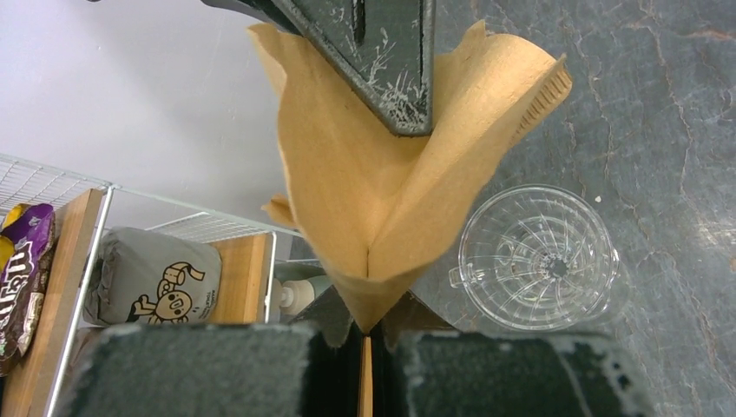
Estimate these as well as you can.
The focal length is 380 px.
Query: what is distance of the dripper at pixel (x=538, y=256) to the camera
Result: 35.6 cm
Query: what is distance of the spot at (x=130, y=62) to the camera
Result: 57.3 cm
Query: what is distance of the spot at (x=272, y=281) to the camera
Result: 39.4 cm
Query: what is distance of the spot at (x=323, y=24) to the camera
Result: 11.1 cm
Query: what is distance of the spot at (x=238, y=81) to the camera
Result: 70.9 cm
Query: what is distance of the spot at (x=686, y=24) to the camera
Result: 42.2 cm
